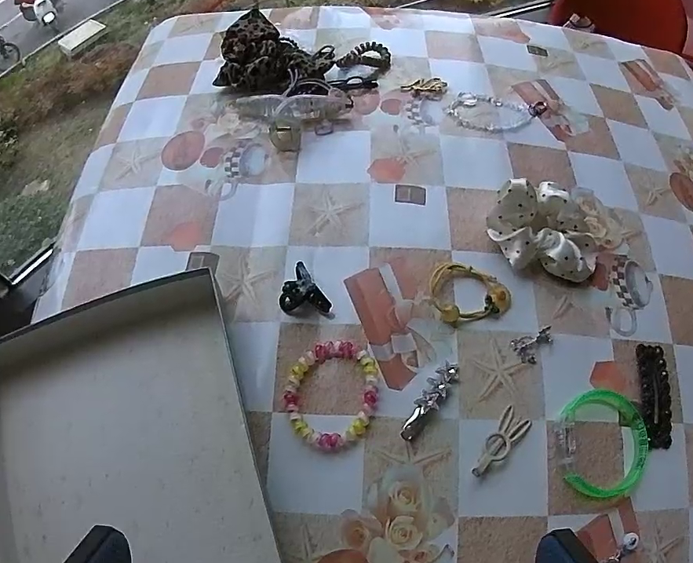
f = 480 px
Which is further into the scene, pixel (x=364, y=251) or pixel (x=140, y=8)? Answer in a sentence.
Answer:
Of pixel (x=364, y=251) and pixel (x=140, y=8), the more distant from the viewpoint is pixel (x=140, y=8).
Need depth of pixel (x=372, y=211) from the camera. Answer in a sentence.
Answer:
Pixel (x=372, y=211) has a depth from the camera of 0.395 m.
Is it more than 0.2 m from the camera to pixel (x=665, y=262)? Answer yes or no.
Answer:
Yes.
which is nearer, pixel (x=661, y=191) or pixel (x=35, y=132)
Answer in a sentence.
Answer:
Looking at pixel (x=661, y=191) and pixel (x=35, y=132), what sits nearer the lens is pixel (x=661, y=191).
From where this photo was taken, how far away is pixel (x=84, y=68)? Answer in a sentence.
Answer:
The camera sees pixel (x=84, y=68) at a depth of 1.431 m.
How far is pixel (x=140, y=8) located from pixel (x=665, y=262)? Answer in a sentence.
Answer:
Measured point to point, pixel (x=140, y=8) and pixel (x=665, y=262) are 2.013 m apart.
